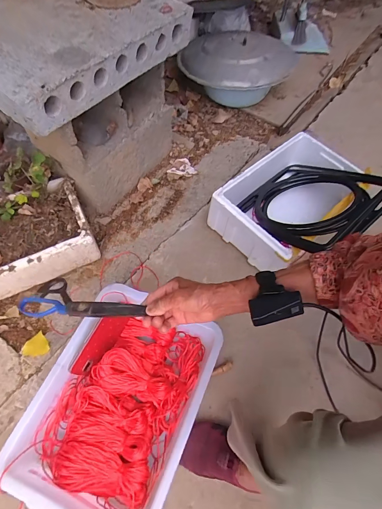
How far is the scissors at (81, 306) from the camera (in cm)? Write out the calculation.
Edges: (18, 307), (145, 306)
True span across the line of sight ≈ 22.9 cm
Apparent span = √((145 − 18)² + (307 − 306)²) = 127 px
Focal length ≈ 310 px
Depth = focal length × true span / apparent span = 310 × 22.9 / 127 = 55.9 cm
